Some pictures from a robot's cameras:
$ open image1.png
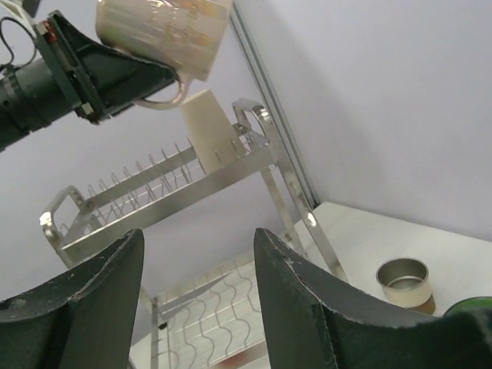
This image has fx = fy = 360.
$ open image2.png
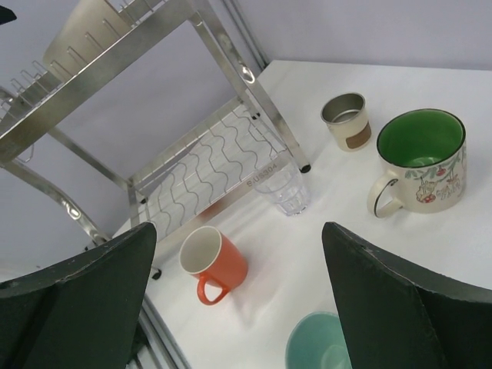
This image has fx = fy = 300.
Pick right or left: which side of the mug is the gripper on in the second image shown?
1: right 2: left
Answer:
2: left
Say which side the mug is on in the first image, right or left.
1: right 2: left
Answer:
2: left
